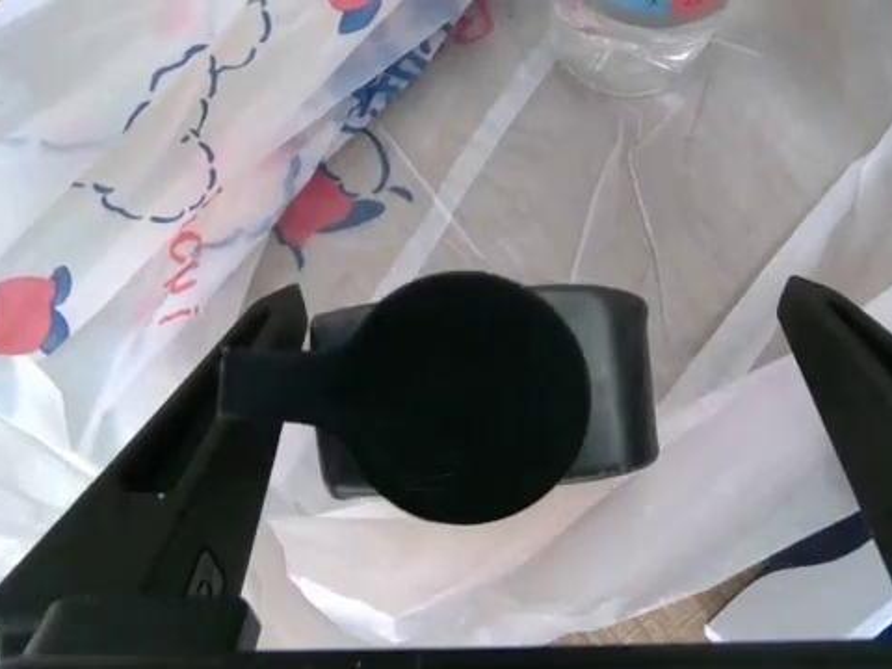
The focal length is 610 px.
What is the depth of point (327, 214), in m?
0.221
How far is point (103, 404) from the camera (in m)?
0.185
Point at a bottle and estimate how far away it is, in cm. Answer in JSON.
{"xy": [629, 43], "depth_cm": 19.5}
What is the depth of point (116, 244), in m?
0.175
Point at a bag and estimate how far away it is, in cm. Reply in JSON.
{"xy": [855, 155], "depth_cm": 19.9}
